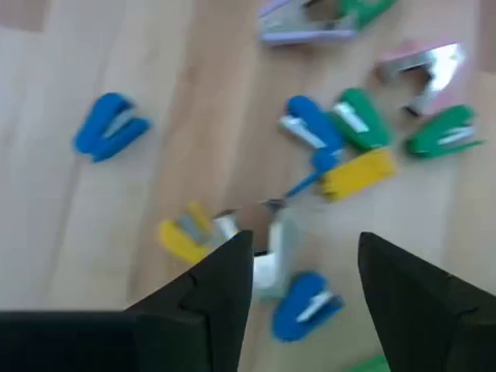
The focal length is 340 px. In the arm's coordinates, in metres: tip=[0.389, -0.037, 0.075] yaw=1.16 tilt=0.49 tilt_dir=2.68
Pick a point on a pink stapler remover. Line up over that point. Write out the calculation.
Pink stapler remover: at (438, 57)
Spot straight below the gripper: (289, 238)
Error right in the image: about 0.086 m
Error up in the image: about 0.103 m
Image right, in the arm's axes = (cos(yaw), sin(yaw)) = (cos(1.16), sin(1.16)) = (0.399, 0.917)
Image up, in the arm's axes = (-sin(yaw), cos(yaw)) = (-0.917, 0.399)
Move = error right * image right + error up * image up = 0.086 * (0.399, 0.917) + 0.103 * (-0.917, 0.399) = (-0.060, 0.120) m
New position = tip + move = (0.389, -0.037) + (-0.060, 0.120) = (0.329, 0.083) m
Distance to move = sqrt((-0.060)^2 + 0.120^2) = 0.134 m
Already lined up (within 0.02 m)? 0.134 >= 0.02, so no
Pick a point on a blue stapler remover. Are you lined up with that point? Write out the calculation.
Blue stapler remover: at (113, 128)
Spot straight below the gripper: (289, 238)
Error right in the image: about -0.098 m
Error up in the image: about 0.061 m
Image right, in the arm's axes = (cos(yaw), sin(yaw)) = (cos(1.16), sin(1.16)) = (0.399, 0.917)
Image up, in the arm's axes = (-sin(yaw), cos(yaw)) = (-0.917, 0.399)
Move = error right * image right + error up * image up = -0.098 * (0.399, 0.917) + 0.061 * (-0.917, 0.399) = (-0.095, -0.066) m
New position = tip + move = (0.389, -0.037) + (-0.095, -0.066) = (0.294, -0.103) m
Distance to move = sqrt((-0.095)^2 + (-0.066)^2) = 0.116 m
Lined up (within 0.02 m)? 0.116 >= 0.02, so no
